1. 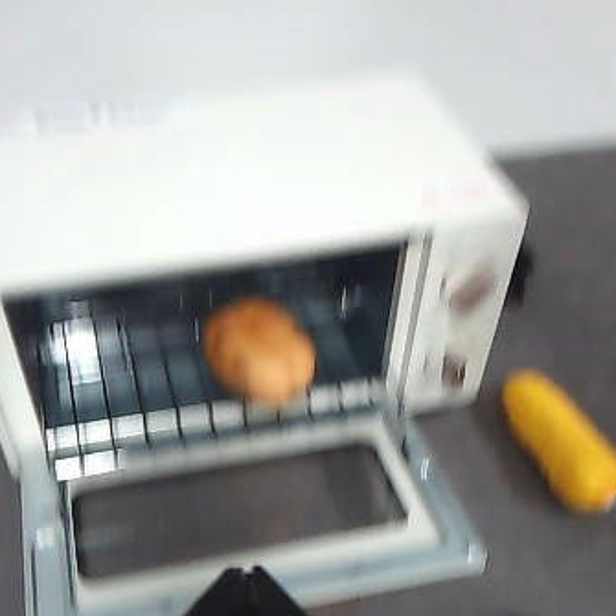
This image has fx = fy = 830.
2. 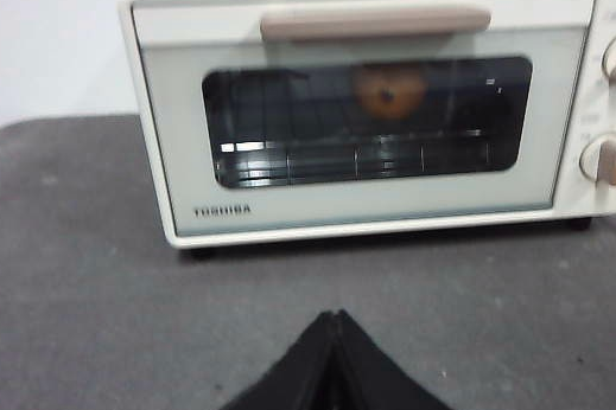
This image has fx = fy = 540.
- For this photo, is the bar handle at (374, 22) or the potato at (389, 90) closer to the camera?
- It's the bar handle.
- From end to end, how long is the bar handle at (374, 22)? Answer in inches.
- Roughly 5.3 in.
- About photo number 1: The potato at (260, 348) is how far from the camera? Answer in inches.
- Somewhere near 21.2 in.
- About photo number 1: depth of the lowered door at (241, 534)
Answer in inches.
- Maybe 24.0 in.
